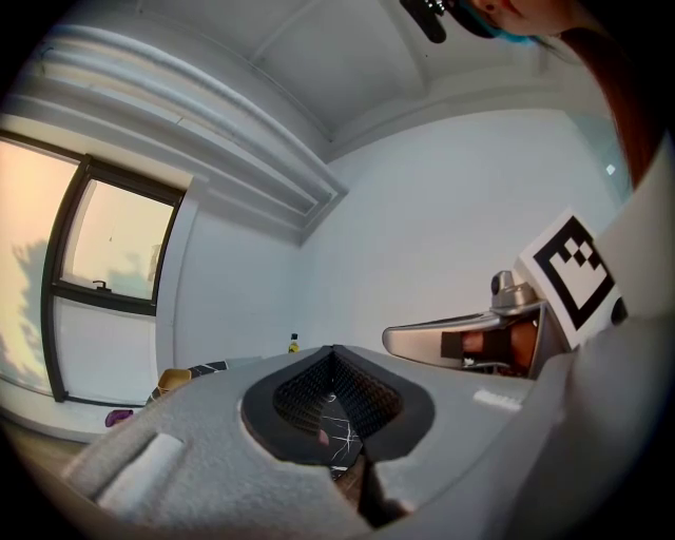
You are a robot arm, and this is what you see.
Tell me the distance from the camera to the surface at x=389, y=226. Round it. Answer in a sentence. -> The z-distance from the camera to the surface at x=389, y=226 is 102 cm.
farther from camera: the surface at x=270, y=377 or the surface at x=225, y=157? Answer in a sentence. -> Of the surface at x=270, y=377 and the surface at x=225, y=157, the one sitting further away is the surface at x=225, y=157.
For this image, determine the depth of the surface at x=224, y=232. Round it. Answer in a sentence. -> Measured from the camera, the surface at x=224, y=232 is 98 cm away.
